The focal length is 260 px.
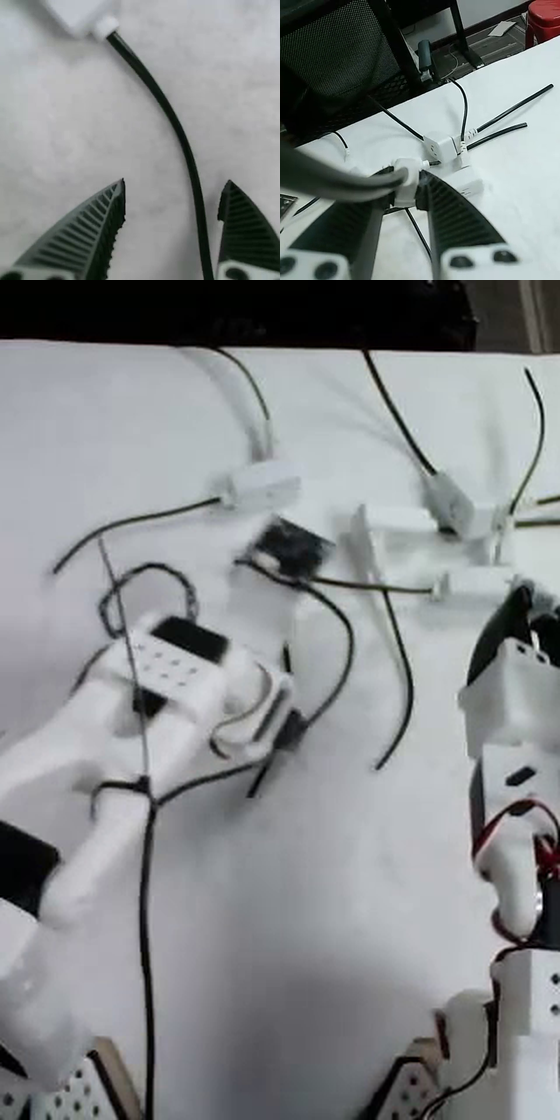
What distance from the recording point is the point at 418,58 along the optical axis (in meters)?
0.769

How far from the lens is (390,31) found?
1.718 ft

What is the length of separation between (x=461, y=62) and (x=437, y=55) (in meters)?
0.245

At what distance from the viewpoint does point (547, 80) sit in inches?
14.61

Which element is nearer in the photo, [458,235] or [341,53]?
[458,235]

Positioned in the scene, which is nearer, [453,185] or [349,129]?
[453,185]

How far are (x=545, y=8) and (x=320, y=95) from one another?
36.99 inches

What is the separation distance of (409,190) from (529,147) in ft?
0.743

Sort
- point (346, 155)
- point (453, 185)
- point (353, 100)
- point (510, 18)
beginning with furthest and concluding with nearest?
point (510, 18) → point (353, 100) → point (346, 155) → point (453, 185)

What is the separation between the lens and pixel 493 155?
316 mm

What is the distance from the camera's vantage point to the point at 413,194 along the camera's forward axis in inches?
4.79

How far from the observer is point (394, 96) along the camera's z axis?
68.0cm

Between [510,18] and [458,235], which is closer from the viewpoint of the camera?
[458,235]

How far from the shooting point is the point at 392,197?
0.395 ft

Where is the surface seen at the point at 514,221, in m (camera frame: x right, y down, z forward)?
(0.089, 0.077, 0.257)

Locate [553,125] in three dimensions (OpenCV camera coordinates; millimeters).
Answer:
(155, -17, 317)

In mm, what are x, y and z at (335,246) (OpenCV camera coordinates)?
(-26, 33, 81)

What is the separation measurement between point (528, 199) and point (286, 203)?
1.060 ft

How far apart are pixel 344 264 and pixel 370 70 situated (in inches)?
21.90

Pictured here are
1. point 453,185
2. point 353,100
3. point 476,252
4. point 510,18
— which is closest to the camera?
point 476,252

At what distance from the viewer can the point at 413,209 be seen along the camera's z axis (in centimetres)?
30.3

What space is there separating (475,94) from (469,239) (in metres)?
0.339

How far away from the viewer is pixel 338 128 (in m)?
0.619
